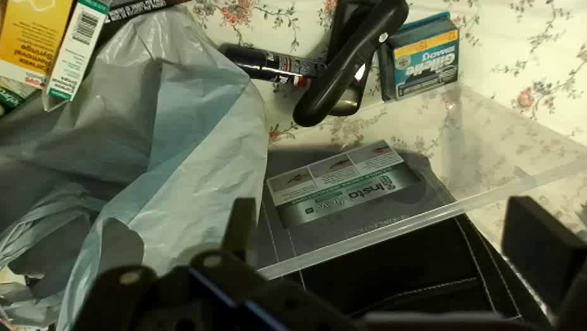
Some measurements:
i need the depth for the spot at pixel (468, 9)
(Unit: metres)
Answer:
0.588
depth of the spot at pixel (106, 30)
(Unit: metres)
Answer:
0.485
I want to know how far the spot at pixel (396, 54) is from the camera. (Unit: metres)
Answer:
0.569
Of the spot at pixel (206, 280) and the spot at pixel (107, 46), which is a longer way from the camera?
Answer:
spot at pixel (107, 46)
